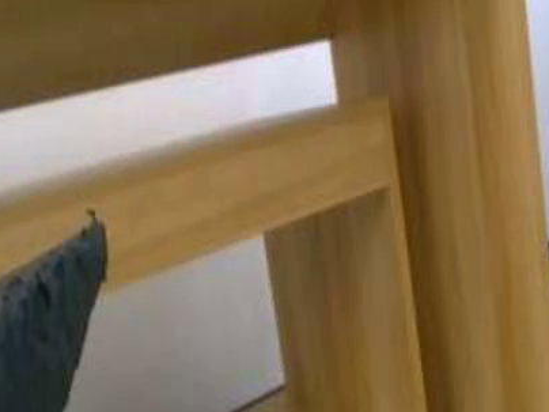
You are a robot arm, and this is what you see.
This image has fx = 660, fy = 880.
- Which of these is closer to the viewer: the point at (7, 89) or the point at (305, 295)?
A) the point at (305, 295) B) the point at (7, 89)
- B
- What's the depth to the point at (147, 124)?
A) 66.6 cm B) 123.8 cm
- B
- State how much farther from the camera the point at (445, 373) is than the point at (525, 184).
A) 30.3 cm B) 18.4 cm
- B
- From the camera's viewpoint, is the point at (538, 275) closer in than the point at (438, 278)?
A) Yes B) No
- A
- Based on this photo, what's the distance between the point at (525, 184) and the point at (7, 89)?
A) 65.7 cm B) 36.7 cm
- A
